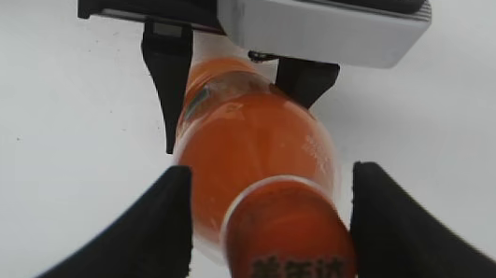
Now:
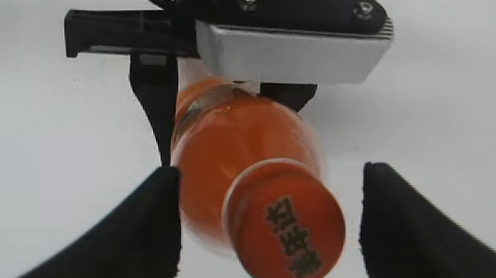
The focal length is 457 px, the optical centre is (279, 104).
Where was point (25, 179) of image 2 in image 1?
[25, 147]
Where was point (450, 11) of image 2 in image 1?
[481, 14]
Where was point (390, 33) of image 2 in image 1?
[428, 15]
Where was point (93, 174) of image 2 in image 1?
[95, 149]
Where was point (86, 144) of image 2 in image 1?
[91, 116]
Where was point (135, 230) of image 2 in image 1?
on the gripper
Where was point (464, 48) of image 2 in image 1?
[492, 55]
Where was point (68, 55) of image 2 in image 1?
[80, 16]
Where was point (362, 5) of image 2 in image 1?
out of view
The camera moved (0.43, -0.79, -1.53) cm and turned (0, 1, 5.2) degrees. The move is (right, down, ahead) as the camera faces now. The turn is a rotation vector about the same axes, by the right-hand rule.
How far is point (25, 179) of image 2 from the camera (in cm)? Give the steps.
Same point in image 1: (25, 147)
Lens distortion: small
With the camera's turn undone = (25, 147) rotated by (0, -1, -5.2) degrees = (19, 171)
Disparity in y = 171 - 179 = -8 px, too small to triangulate
Depth by eye ~ 31.8 cm
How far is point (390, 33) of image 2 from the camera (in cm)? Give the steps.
Same point in image 1: (428, 15)
Lens distortion: small
With the camera's turn undone = (428, 15) rotated by (0, -1, -5.2) degrees = (411, 3)
Disparity in y = 3 - 33 = -30 px
Pixels from centre = 3 - 104 = -101 px
Depth = (focal length * move down - pixels from centre * move ahead) / disparity = (457 * (-0.79) - (-101) * (-1.53)) / (-30) = (-361.03 - 154.53) / (-30) = -515.56 / (-30) = 17.2 cm
